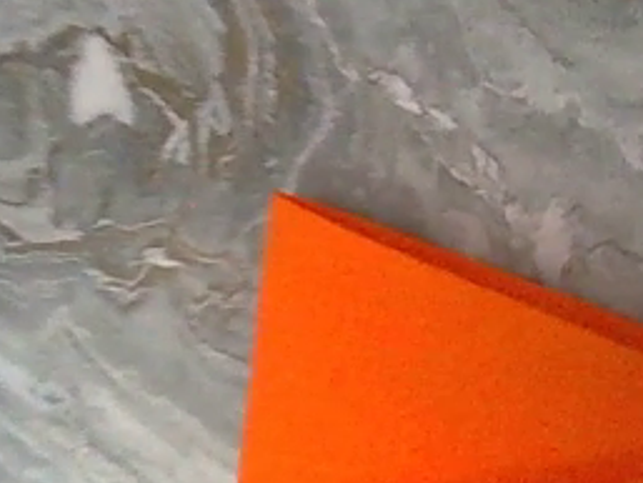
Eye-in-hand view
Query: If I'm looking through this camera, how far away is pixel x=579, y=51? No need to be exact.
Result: It's roughly 12 centimetres from the lens.
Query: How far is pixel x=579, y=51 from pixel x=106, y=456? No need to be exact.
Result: 14 centimetres
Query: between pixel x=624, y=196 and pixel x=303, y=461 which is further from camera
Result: That would be pixel x=303, y=461.
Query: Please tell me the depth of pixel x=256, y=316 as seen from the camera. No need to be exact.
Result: 17 centimetres or so.
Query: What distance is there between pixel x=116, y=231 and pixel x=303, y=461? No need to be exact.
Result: Close to 7 centimetres.
